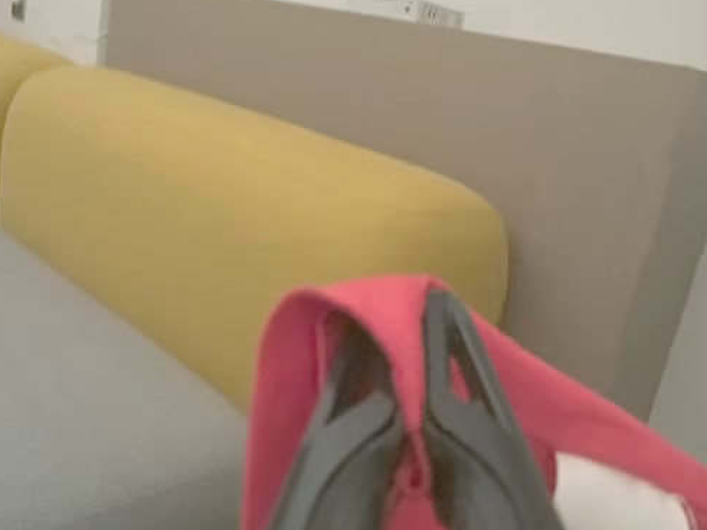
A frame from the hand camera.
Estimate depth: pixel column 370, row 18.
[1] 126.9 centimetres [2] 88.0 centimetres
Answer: [1]
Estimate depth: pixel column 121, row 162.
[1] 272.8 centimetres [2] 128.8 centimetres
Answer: [2]
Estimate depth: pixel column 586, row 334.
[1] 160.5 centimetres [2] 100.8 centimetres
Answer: [2]
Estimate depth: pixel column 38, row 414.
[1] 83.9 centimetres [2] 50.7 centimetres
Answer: [1]
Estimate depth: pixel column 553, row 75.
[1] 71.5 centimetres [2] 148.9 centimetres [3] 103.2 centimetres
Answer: [3]
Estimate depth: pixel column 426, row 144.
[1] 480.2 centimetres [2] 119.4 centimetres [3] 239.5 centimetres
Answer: [2]
